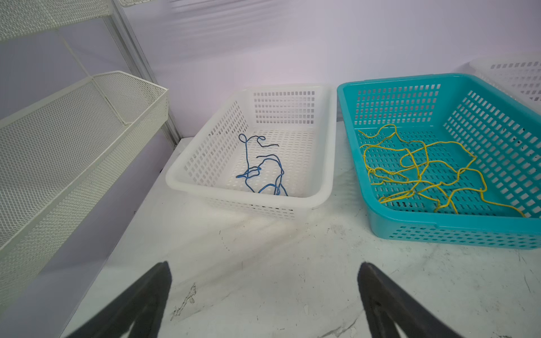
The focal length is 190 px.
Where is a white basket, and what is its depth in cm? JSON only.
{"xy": [290, 114], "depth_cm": 51.7}
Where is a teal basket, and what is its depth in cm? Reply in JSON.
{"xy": [446, 107], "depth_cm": 41.3}
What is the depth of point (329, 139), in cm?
30.7
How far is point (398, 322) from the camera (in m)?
0.068
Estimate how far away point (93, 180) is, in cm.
22.3
